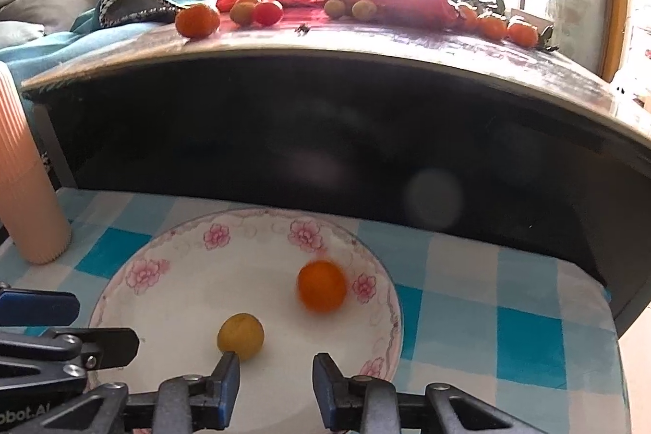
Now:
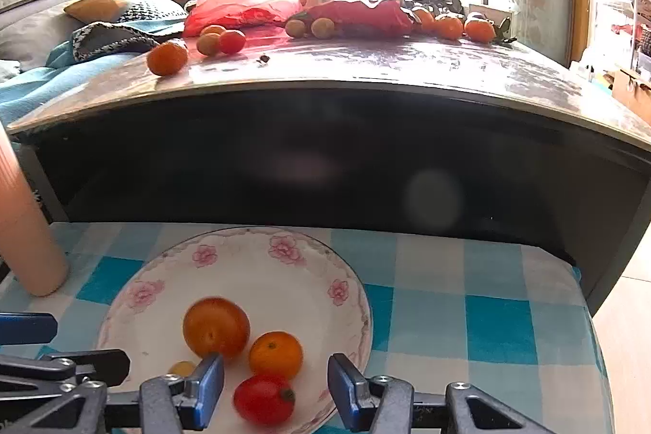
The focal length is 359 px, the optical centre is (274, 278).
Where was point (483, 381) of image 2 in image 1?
[509, 401]
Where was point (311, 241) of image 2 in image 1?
[336, 230]
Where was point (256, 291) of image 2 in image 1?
[272, 279]
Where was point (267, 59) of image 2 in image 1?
[306, 29]
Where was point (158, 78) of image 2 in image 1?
[186, 40]
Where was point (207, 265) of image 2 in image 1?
[218, 247]
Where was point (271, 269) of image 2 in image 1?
[290, 256]
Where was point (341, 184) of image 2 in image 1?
[375, 171]
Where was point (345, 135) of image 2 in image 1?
[387, 117]
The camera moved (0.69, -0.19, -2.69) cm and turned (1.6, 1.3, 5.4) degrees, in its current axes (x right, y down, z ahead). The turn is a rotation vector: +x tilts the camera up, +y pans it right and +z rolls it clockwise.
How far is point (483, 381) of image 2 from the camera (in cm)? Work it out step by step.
Match in image 1: (509, 401)
Lens distortion: too large to triangulate
Depth ≈ 19.9 cm
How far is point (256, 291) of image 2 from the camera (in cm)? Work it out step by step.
Match in image 1: (272, 279)
Lens distortion: small
Without the rotation = (272, 279) rotated by (-1.6, -1.3, -5.4) degrees = (264, 290)
Shift in x = 264 - 256 = 8 px, too small to triangulate
Depth ≈ 27.1 cm
